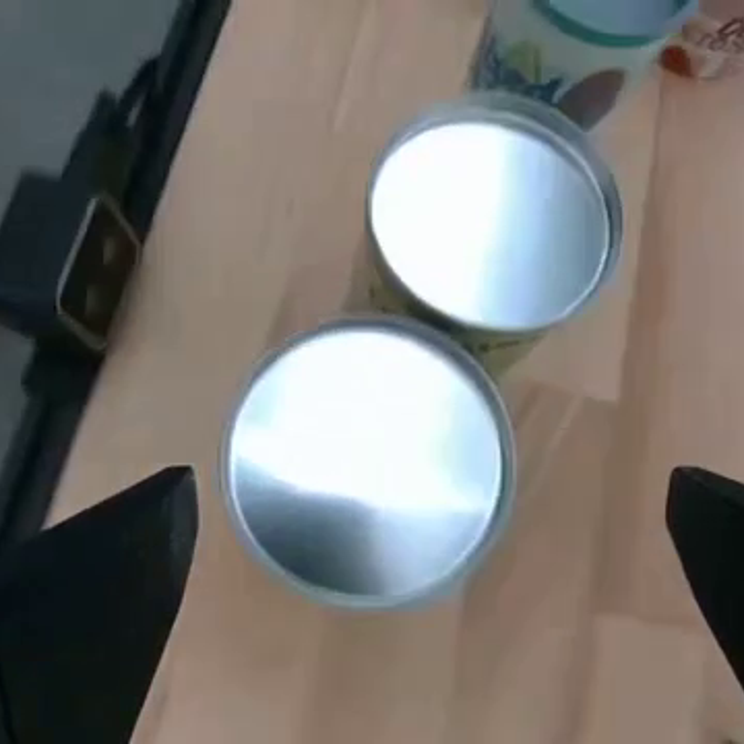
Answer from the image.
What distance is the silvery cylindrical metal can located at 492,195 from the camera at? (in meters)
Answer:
Estimated at 0.171 meters.
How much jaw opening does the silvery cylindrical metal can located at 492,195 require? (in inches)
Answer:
Around 2.5 inches across.
